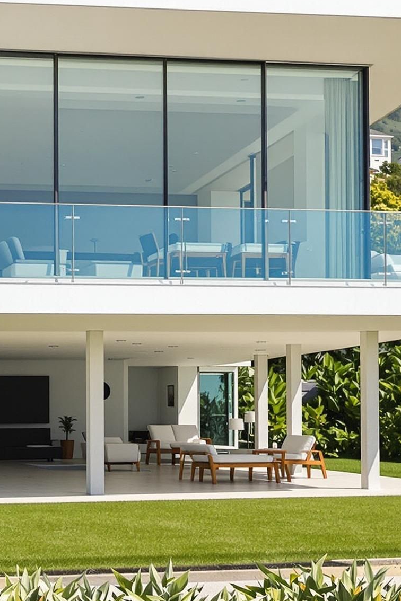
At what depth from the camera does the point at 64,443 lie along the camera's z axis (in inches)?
1081

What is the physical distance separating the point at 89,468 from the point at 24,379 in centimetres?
1073

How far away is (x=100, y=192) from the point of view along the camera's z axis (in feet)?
58.0

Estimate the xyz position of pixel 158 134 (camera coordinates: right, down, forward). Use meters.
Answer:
(-0.60, -2.37, 17.70)

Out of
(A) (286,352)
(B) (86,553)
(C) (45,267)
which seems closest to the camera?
(B) (86,553)

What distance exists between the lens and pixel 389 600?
279 inches

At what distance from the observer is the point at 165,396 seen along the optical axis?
3021cm

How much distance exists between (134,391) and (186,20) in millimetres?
15448

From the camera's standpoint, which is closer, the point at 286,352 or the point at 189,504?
the point at 189,504

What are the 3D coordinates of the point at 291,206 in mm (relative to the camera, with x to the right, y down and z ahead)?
(1328, -1367, 18044)

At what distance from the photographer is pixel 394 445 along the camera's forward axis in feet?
86.7

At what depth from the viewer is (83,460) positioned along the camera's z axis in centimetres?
2713

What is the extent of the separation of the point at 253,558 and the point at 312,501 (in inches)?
244

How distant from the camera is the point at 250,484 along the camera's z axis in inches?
795

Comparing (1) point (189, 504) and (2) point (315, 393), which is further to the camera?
(2) point (315, 393)

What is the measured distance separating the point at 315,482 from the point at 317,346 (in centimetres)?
395

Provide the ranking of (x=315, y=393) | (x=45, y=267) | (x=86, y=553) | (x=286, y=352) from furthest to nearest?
(x=315, y=393) → (x=286, y=352) → (x=45, y=267) → (x=86, y=553)

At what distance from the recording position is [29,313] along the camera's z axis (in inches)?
617

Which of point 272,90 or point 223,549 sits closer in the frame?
point 223,549

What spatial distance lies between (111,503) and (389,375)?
41.3ft

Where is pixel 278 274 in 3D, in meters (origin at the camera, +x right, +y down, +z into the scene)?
(1.04, -0.34, 16.57)

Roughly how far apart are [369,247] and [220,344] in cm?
614

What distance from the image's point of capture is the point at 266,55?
57.9 feet
